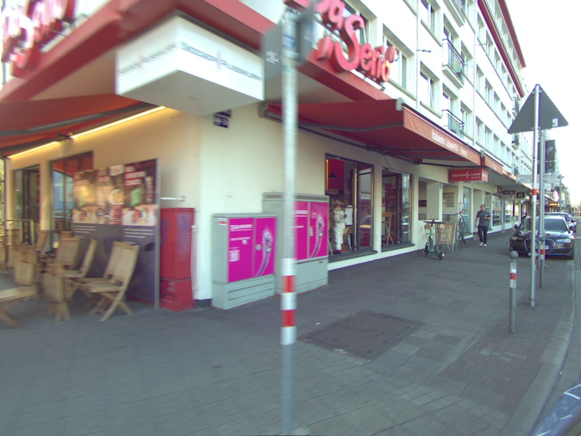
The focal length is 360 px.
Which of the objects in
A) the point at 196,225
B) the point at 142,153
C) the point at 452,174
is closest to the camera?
the point at 196,225

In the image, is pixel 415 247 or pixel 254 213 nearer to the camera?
pixel 254 213

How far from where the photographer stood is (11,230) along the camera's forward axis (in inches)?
399

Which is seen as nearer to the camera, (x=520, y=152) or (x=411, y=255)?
(x=411, y=255)

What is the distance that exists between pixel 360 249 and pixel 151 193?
5.65 m

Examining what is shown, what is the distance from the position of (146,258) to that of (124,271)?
43 cm

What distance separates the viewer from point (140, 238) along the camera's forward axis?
5.61 m

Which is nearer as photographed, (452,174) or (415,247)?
(415,247)

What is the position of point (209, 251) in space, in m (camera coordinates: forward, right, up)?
(5.49, -1.24, -0.49)

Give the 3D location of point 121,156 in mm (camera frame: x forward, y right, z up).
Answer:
(6898, -3269, 1139)

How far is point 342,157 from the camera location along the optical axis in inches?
342

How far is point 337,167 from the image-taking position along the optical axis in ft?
48.5

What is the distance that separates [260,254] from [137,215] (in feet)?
6.65

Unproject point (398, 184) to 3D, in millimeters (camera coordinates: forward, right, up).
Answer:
(11844, 3530, 1074)

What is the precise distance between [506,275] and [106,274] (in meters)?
8.47

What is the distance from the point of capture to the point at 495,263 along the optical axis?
10454 mm

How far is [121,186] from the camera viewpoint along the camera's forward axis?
19.7ft

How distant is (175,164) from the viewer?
576cm

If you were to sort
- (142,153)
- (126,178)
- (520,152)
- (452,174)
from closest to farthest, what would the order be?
1. (126,178)
2. (142,153)
3. (452,174)
4. (520,152)

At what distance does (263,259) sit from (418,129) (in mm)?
3016

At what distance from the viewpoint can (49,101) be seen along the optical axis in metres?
4.16

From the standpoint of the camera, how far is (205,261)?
17.8 ft

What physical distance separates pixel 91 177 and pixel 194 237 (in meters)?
2.94
